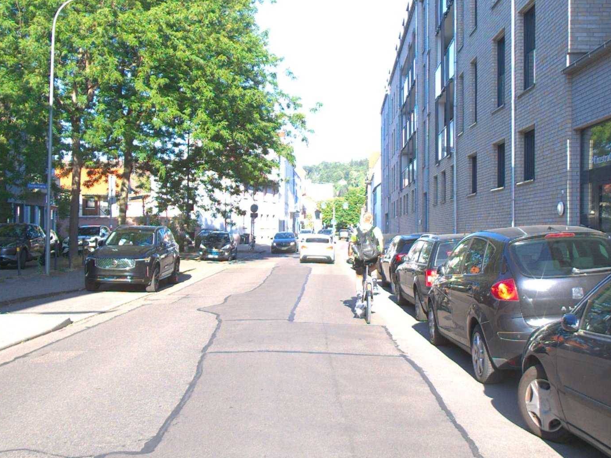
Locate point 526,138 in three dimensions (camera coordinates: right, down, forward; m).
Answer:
(5.61, -2.19, 18.32)

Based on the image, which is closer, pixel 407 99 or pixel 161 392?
pixel 161 392

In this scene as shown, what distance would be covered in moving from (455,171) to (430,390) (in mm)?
19753

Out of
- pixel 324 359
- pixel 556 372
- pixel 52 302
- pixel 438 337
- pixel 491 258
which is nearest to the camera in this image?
pixel 556 372

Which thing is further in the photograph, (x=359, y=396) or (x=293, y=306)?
(x=293, y=306)

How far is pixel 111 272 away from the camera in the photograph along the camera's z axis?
759 inches

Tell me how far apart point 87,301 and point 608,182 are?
11.6 meters

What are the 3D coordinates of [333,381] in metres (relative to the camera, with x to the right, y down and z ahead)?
(0.29, 1.47, 7.27)

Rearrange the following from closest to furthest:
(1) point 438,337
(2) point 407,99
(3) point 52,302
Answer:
(1) point 438,337 → (3) point 52,302 → (2) point 407,99

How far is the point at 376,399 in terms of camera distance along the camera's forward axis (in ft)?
21.6

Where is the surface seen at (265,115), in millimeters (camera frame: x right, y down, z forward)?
(-1807, -4876, 32361)

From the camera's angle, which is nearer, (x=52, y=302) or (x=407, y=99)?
(x=52, y=302)

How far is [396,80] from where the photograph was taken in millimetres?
57295

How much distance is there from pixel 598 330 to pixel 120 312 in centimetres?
1122

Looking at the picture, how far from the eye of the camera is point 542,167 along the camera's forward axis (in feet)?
53.8

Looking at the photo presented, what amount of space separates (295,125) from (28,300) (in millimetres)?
19169

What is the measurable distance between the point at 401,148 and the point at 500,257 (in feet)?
154

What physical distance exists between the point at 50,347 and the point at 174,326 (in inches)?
94.6

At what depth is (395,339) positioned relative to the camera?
1053cm

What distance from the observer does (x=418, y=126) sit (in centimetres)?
3983

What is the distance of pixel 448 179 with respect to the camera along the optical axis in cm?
2847

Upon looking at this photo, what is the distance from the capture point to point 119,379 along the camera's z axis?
761 cm

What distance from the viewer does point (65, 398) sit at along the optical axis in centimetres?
674
